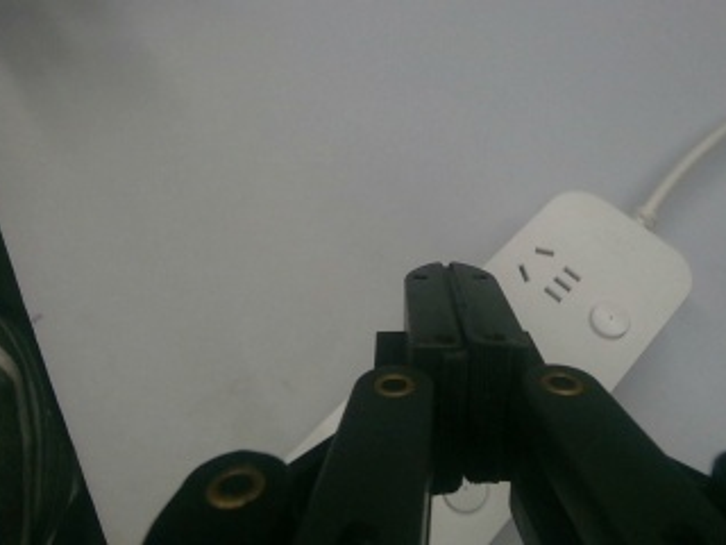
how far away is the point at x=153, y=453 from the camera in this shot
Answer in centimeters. 20.6 cm
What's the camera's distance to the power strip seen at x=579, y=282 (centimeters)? 19.3 cm
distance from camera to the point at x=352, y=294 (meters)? 0.233 m
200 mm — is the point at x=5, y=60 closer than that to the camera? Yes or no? no
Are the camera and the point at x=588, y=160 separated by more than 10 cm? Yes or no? yes
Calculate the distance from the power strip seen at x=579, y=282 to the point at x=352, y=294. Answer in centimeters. 10.0 cm
